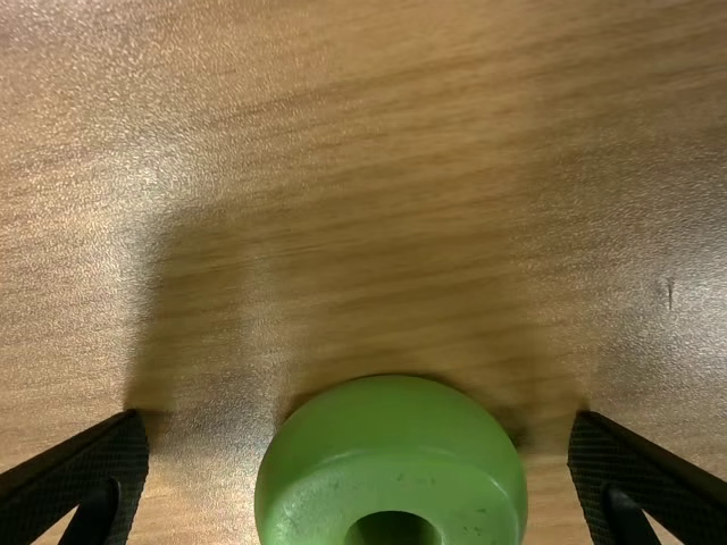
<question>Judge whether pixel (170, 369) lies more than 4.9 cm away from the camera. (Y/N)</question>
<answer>Y.</answer>
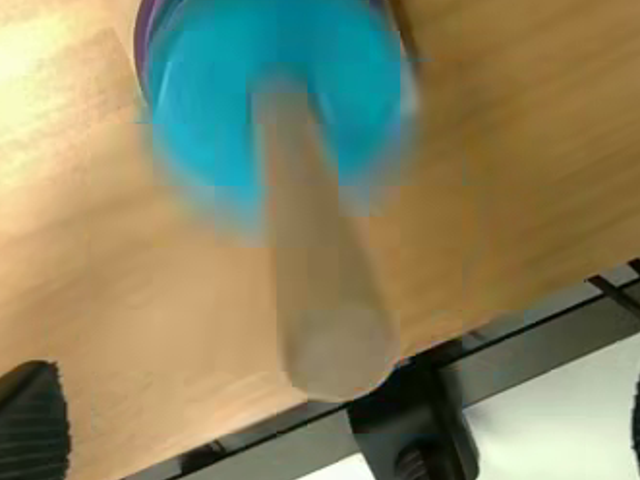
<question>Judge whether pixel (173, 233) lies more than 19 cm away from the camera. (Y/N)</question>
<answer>Y.</answer>
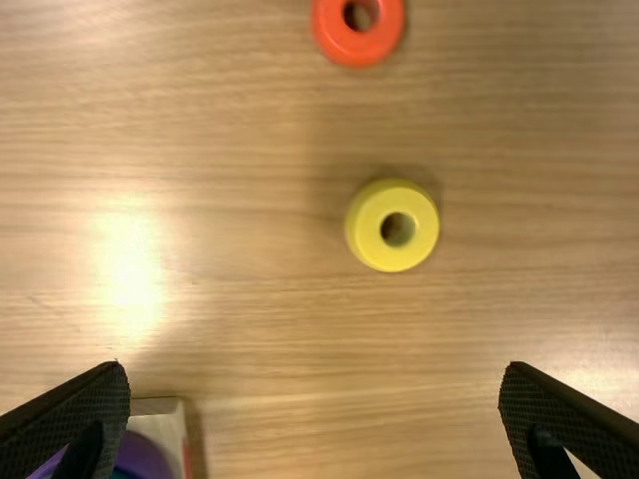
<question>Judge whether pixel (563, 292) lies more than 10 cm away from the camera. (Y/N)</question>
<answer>Y.</answer>
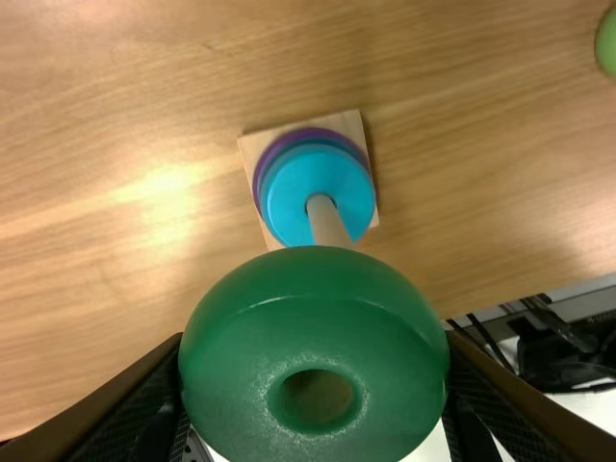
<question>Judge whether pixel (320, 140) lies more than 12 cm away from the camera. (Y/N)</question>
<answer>Y.</answer>
